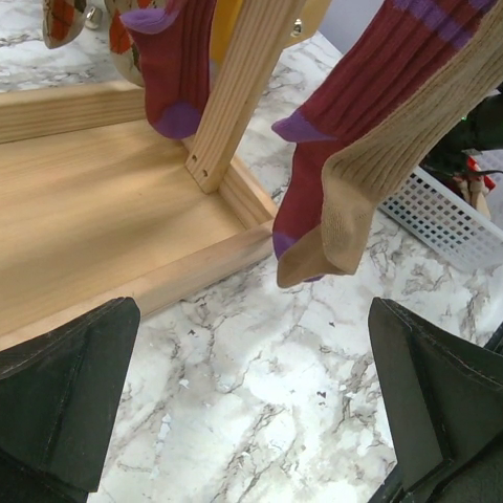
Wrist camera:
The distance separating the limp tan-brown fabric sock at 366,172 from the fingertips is 10.2 centimeters.
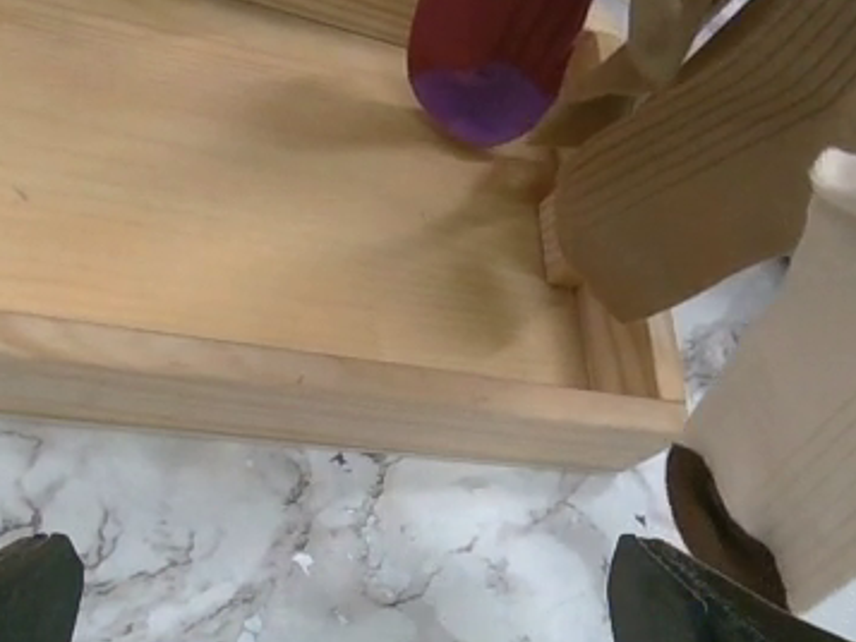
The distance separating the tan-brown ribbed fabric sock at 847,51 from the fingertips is 23.9 centimeters.
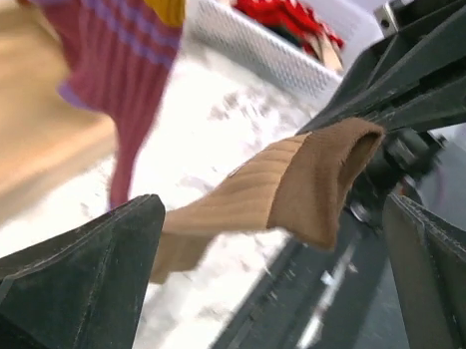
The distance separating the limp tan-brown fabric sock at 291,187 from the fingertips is 1.3 centimeters.
